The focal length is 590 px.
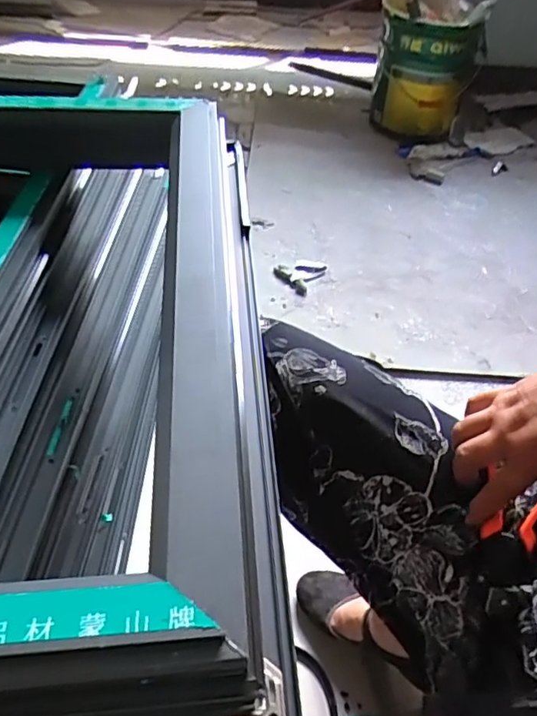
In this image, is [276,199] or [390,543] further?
[276,199]

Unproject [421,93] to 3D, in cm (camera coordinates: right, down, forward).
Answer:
(41.4, -70.5, 162.0)

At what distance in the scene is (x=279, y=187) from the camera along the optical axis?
5.111 feet

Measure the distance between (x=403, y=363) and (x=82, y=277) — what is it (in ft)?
2.342

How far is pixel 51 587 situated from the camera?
248 mm

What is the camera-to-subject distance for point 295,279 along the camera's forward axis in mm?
1352

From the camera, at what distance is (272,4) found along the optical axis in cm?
238.8

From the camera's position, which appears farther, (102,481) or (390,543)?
(102,481)

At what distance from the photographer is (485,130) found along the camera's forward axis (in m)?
1.902

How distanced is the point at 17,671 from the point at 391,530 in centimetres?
34.4

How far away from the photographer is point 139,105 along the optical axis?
57.3 cm

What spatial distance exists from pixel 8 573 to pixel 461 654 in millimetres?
374

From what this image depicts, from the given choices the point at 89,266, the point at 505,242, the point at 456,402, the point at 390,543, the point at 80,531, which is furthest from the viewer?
the point at 505,242

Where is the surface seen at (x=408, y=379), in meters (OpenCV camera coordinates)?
(0.275, 0.042, 1.141)

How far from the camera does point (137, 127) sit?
1.916 feet

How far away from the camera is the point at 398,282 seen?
1327mm

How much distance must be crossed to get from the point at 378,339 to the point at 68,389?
2.470ft

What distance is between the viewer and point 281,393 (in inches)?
21.32

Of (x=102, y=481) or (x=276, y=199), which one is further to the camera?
(x=276, y=199)

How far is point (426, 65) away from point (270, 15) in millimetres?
1079

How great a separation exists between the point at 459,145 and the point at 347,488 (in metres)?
1.575

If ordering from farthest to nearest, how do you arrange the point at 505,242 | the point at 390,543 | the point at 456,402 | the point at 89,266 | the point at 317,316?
the point at 505,242 > the point at 317,316 > the point at 456,402 > the point at 89,266 > the point at 390,543

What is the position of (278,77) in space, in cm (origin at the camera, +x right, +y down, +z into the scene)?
(3.7, -95.5, 209.7)
